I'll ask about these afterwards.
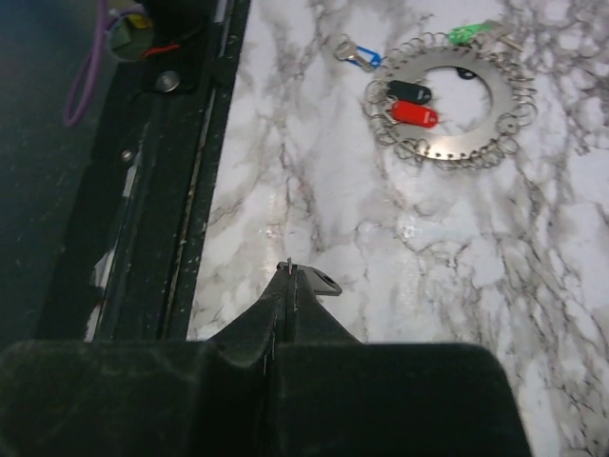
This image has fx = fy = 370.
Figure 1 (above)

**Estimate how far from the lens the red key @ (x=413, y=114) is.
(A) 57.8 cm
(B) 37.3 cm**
B

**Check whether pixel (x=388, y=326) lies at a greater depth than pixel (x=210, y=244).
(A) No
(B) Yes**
A

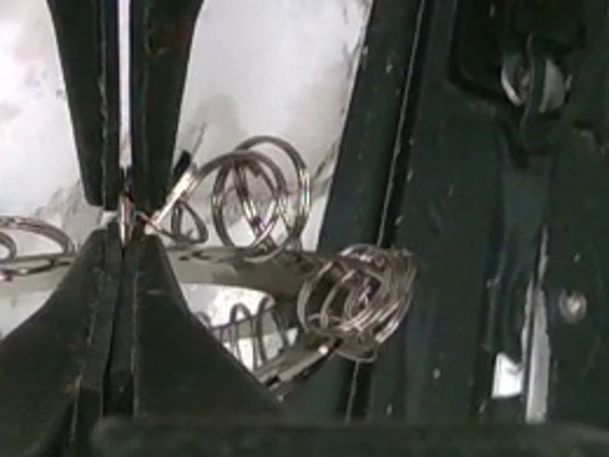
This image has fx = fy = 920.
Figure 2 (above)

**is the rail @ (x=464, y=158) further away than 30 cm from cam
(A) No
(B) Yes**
B

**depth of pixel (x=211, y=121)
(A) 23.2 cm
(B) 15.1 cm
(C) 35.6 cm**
C

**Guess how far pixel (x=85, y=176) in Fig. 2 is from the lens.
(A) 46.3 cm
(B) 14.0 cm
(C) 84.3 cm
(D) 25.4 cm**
B

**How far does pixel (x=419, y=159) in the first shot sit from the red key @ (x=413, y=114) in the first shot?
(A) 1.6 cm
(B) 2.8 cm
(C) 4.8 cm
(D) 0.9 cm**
C

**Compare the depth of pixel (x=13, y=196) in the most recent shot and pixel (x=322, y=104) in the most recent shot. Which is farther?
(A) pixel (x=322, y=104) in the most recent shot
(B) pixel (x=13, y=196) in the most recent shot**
A

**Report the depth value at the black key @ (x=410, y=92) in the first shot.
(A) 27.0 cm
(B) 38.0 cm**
B

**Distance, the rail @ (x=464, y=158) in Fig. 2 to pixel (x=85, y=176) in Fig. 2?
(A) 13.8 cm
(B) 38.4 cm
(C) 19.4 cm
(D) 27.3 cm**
D

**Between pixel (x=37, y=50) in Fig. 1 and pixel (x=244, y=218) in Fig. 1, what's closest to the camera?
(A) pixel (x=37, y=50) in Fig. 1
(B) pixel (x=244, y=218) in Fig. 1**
B

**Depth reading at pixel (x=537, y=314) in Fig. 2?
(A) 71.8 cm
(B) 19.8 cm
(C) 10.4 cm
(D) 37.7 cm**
D

